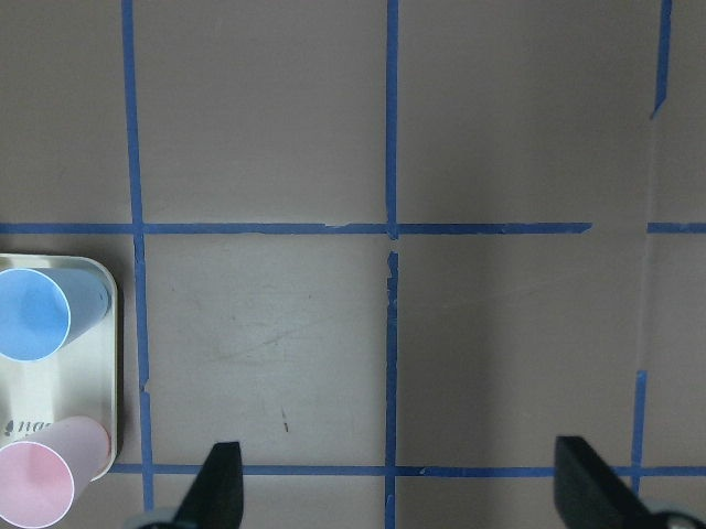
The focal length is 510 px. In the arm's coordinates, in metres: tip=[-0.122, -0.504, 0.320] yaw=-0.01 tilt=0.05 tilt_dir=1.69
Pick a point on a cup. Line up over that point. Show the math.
Cup: pixel (50, 305)
Where the gripper would land: (374, 304)
Offset right in the picture ≈ -0.297 m
Offset up in the picture ≈ 0.007 m
Picture right, in the arm's axes = (cos(yaw), sin(yaw)) = (cos(-0.01), sin(-0.01)) = (1.000, -0.010)
Picture up, in the arm's axes = (-sin(yaw), cos(yaw)) = (0.010, 1.000)
Move = offset right × picture right + offset up × picture up = -0.297 × (1.000, -0.010) + 0.007 × (0.010, 1.000) = (-0.297, 0.010) m
New position = tip + move = (-0.122, -0.504) + (-0.297, 0.010) = (-0.419, -0.494) m
Length of the move = √((-0.297)² + 0.010²) = 0.297 m
Lined up before the move (within 0.02 m)? 0.297 ≥ 0.02, so no
